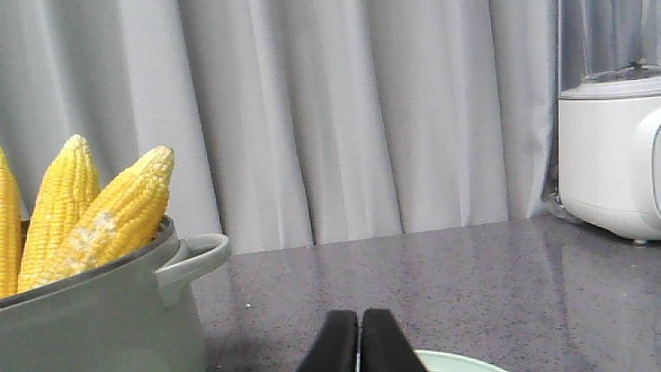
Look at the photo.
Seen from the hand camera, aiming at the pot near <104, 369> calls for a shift down.
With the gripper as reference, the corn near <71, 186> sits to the left.
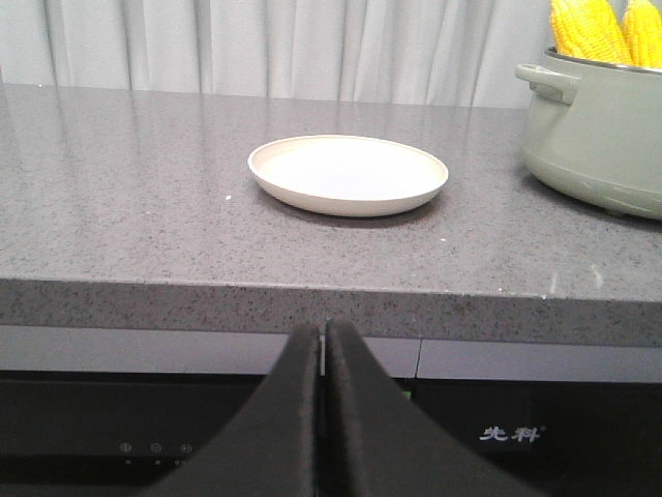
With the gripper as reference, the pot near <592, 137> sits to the right.
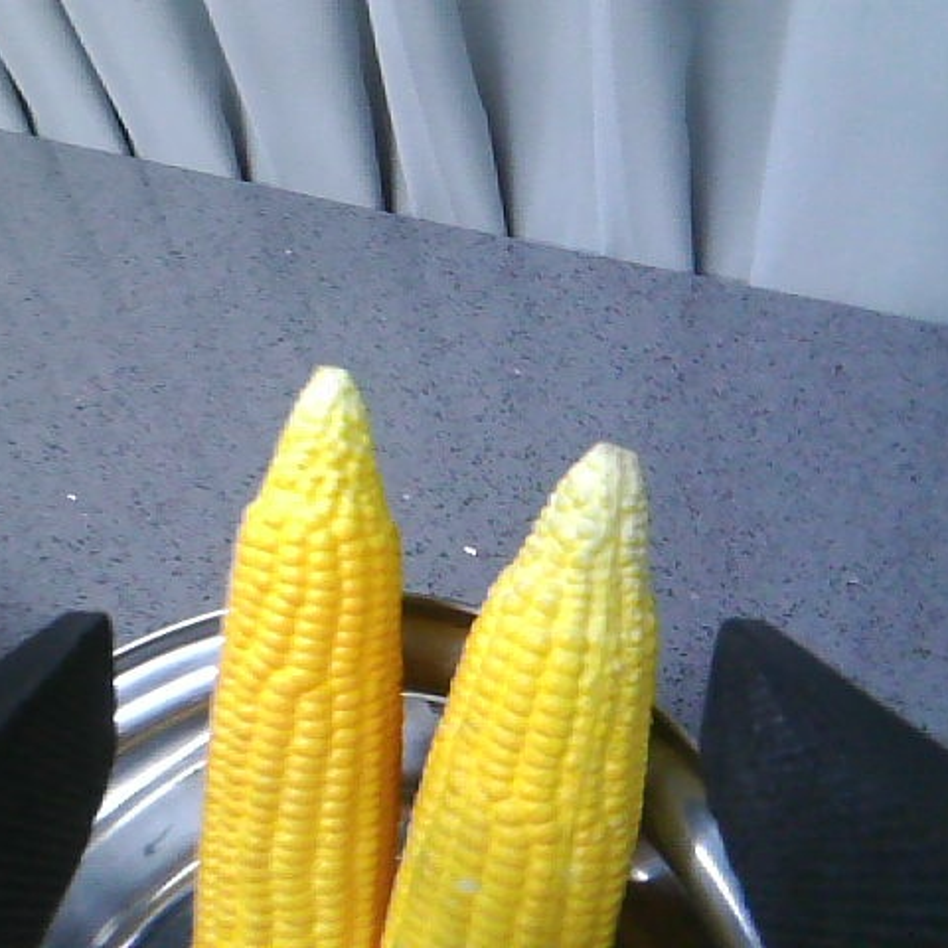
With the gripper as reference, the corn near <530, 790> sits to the right.
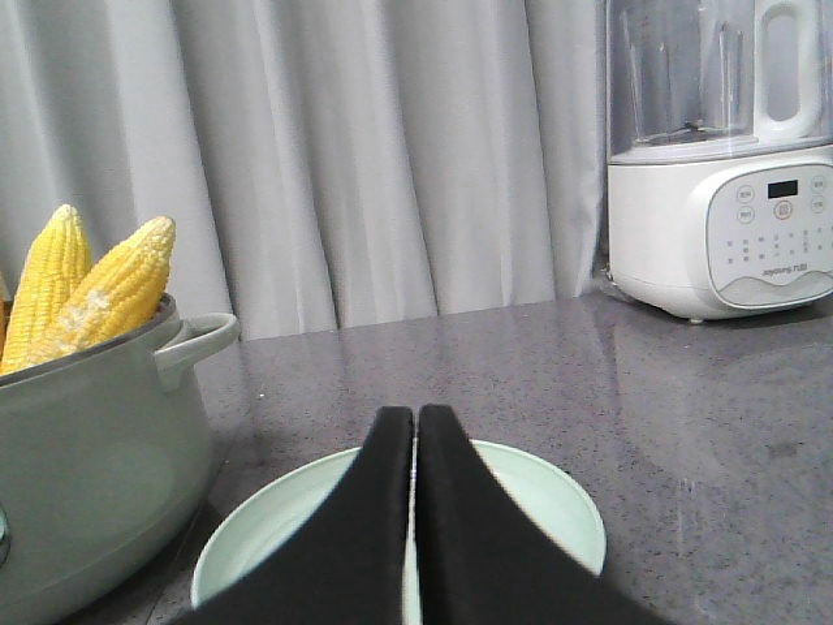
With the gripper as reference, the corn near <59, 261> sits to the left.
